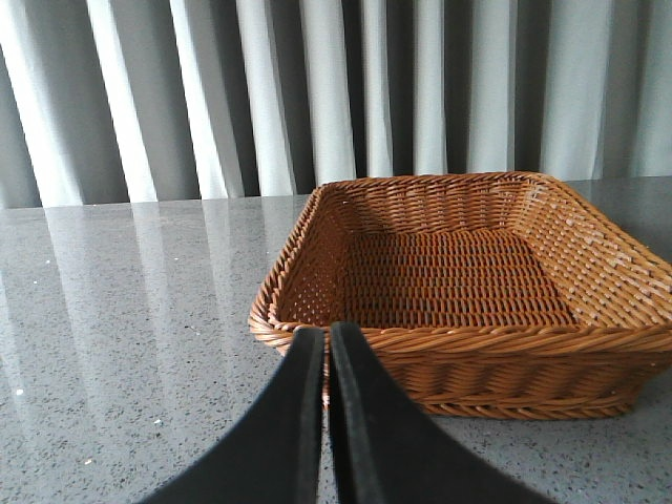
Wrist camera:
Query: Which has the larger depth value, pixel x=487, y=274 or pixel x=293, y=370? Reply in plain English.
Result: pixel x=487, y=274
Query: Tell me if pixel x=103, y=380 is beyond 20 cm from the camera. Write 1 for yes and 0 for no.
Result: 1
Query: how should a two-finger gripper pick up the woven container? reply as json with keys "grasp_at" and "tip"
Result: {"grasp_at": "the rim", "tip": "pinch the rim with one finger inside and one outside, then lift slowly so it doesn't tilt"}
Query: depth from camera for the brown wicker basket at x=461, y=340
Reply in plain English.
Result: Its depth is about 24.8 cm.
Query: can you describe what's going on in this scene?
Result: an empty woven brown basket sits on a speckled grey surface, toward the right side of the view. pale curtain-like folds hang behind it, and the dark tips of a gripper poke in from the bottom.
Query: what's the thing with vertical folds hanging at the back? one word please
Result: curtain
